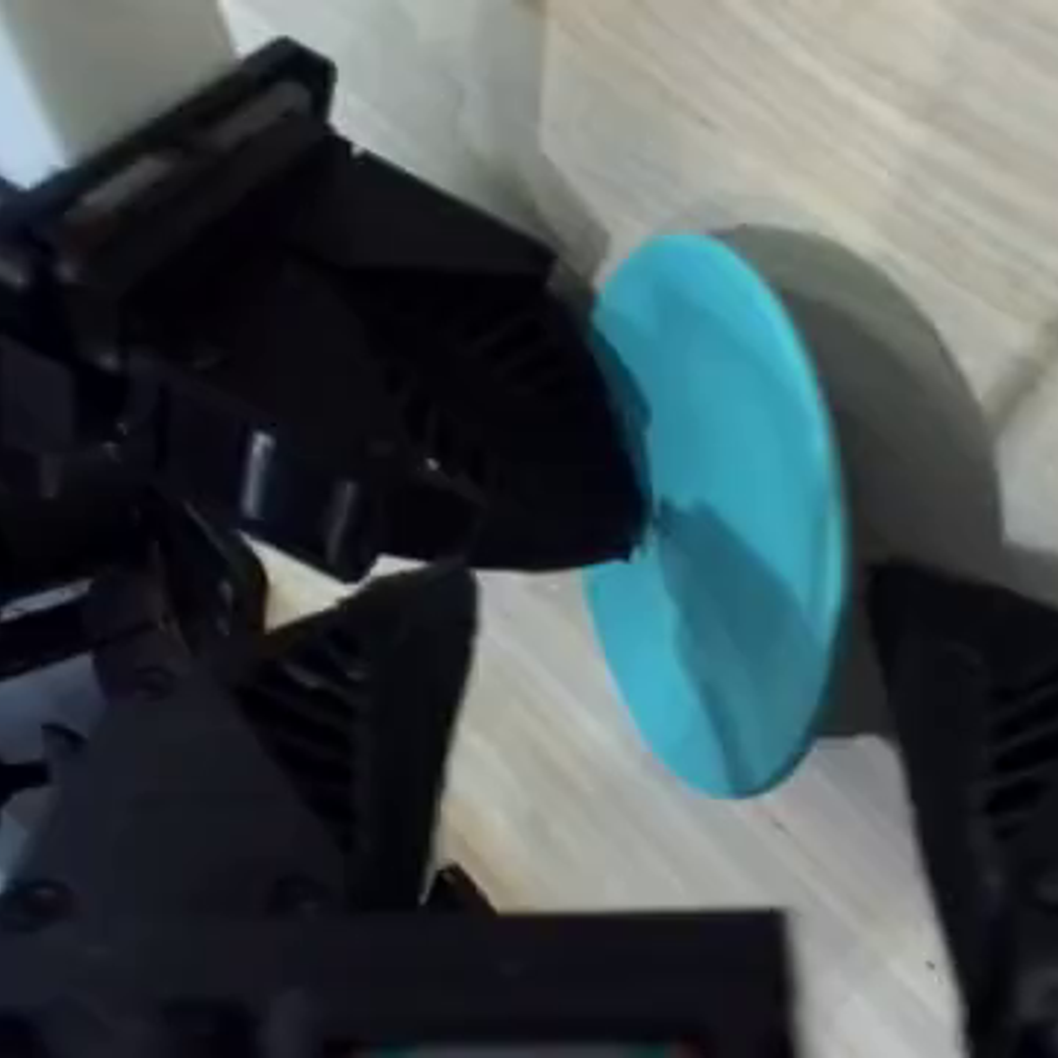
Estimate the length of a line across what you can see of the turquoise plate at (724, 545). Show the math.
Real size ≈ 11.2 cm
Opposite edges: (715, 239), (715, 797)
Apparent size = 797 − 239 = 558 px
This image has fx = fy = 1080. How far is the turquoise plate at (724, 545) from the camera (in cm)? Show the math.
Distance from the camera = focal length × real size / apparent size = 1080 × 11.2 / 558 = 21.7 cm
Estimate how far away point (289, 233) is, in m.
0.215
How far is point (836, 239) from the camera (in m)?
0.210
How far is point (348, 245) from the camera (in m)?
0.221
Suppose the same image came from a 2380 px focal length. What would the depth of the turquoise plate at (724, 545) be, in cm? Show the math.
Distance from the camera = focal length × real size / apparent size = 2380 × 11.2 / 558 = 47.8 cm
